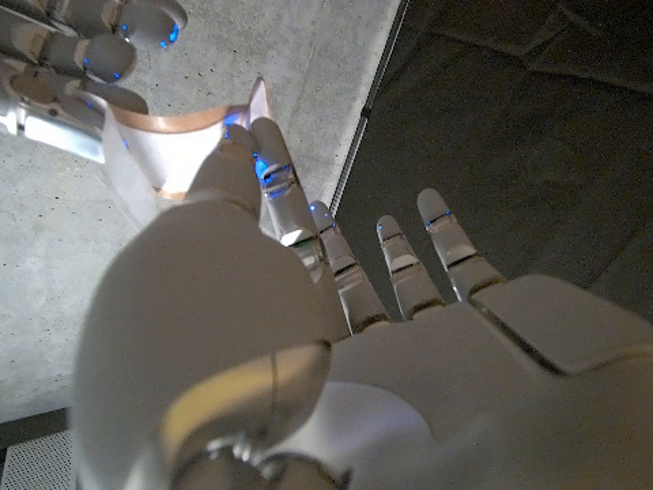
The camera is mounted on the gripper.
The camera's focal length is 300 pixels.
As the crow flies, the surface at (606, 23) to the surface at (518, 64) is 125 millimeters.
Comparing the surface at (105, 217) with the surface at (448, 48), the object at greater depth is the surface at (105, 217).
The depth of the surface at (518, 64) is 578 millimeters.
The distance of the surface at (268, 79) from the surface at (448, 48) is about 438 millimeters.
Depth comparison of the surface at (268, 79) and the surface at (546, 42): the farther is the surface at (268, 79).
